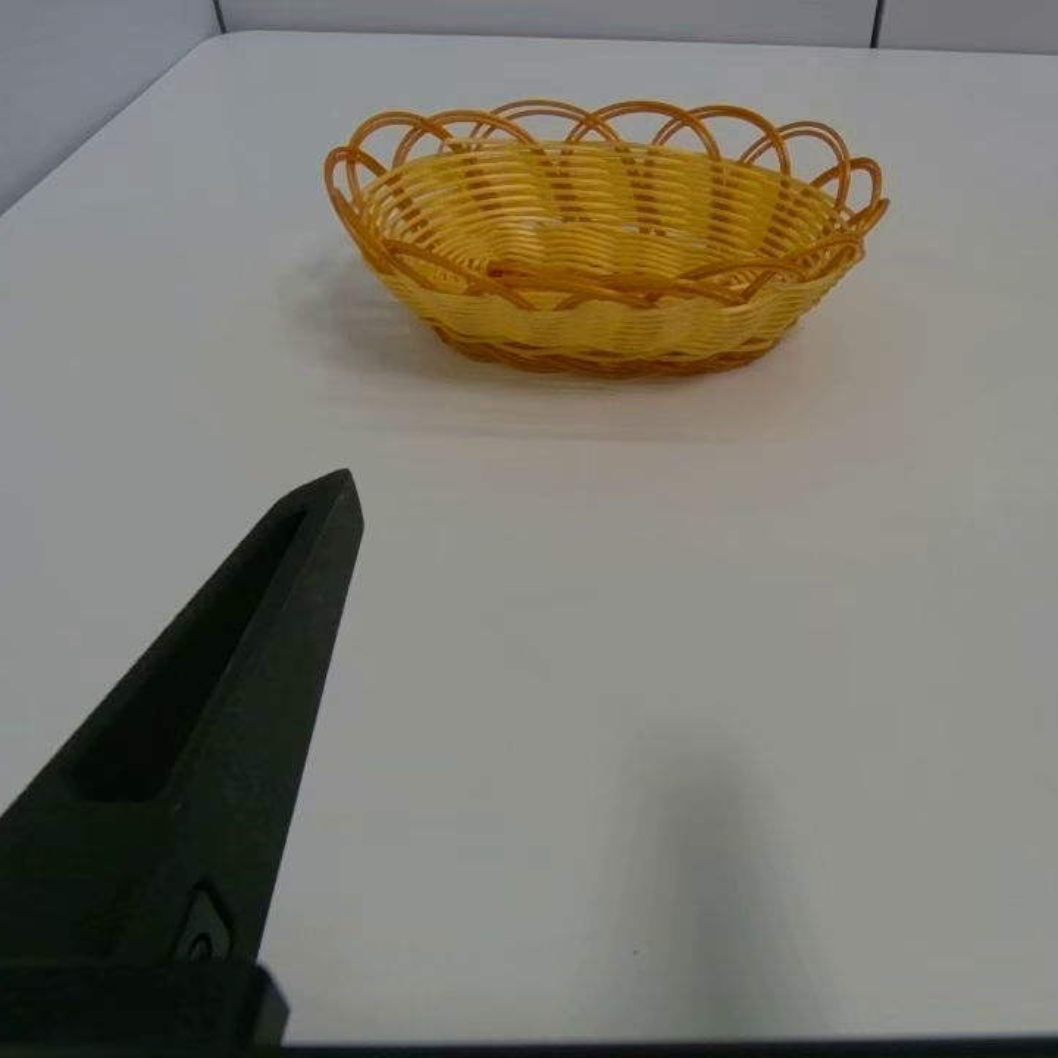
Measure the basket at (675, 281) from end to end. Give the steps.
Actual size ≈ 16.0 cm
Endpoints: (352, 235), (863, 242)
Apparent size = √((863 − 352)² + (242 − 235)²) = 511 px
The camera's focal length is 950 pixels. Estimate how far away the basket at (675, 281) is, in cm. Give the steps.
Distance = focal length × actual size / apparent size = 950 × 16.0 / 511 = 29.7 cm
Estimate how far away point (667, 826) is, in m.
0.199
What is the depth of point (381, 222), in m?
0.324
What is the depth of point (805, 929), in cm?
18.3
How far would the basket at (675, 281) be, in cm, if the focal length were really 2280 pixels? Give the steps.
Distance = focal length × actual size / apparent size = 2280 × 16.0 / 511 = 71.4 cm
